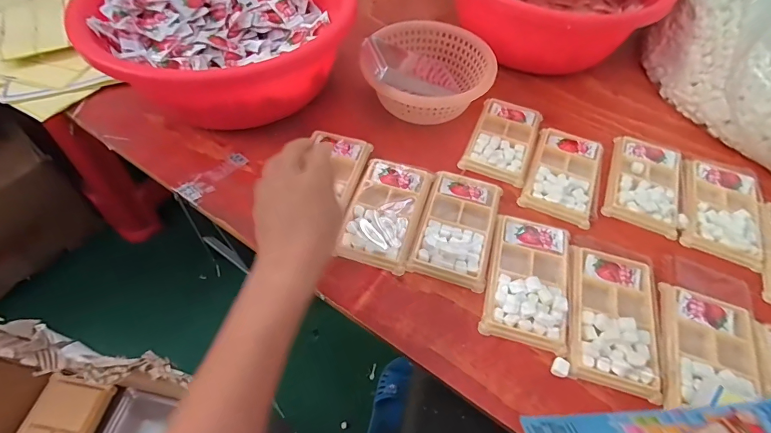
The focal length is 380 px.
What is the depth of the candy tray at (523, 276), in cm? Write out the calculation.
Edge pixels: (523, 219), (523, 343)
Real size ≈ 12.5 cm
Size in the image = 343 - 219 = 124 px
Distance from the camera = focal length · real size / size in the image = 380 · 12.5 / 124 = 38.3 cm
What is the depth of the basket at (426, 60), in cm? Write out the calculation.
Edge pixels: (359, 66), (497, 66)
Real size ≈ 18.4 cm
Size in the image = 497 - 359 = 138 px
Distance from the camera = focal length · real size / size in the image = 380 · 18.4 / 138 = 50.7 cm
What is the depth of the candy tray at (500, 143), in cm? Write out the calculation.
Edge pixels: (513, 103), (488, 177)
Real size ≈ 10.1 cm
Size in the image = √((513 - 488)² + (177 - 103)²) = 78 px
Distance from the camera = focal length · real size / size in the image = 380 · 10.1 / 78 = 49.2 cm
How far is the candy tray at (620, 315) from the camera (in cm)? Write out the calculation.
Edge pixels: (571, 246), (660, 404)
Real size ≈ 17.1 cm
Size in the image = √((660 - 571)² + (404 - 246)²) = 181 px
Distance from the camera = focal length · real size / size in the image = 380 · 17.1 / 181 = 35.9 cm
